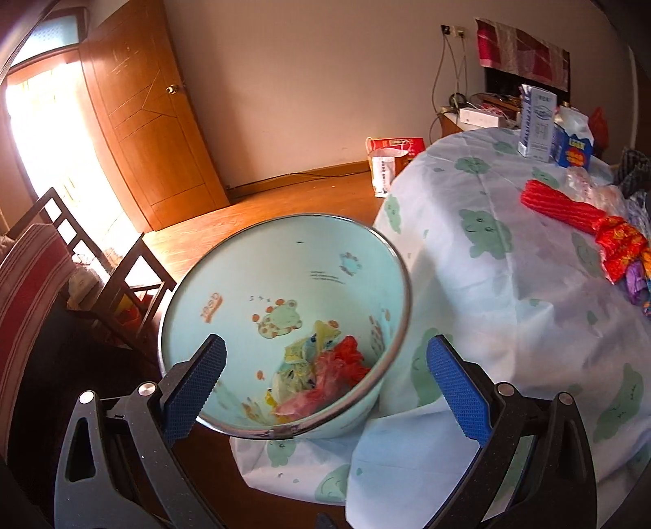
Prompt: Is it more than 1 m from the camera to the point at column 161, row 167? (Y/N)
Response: Y

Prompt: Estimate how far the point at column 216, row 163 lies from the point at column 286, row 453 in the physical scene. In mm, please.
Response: 1801 mm

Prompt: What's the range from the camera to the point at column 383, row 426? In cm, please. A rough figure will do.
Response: 17 cm

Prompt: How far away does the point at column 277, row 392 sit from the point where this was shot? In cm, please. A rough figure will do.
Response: 30 cm

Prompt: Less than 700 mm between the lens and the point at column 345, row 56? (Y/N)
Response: N

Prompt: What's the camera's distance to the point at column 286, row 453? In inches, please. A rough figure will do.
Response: 11 in

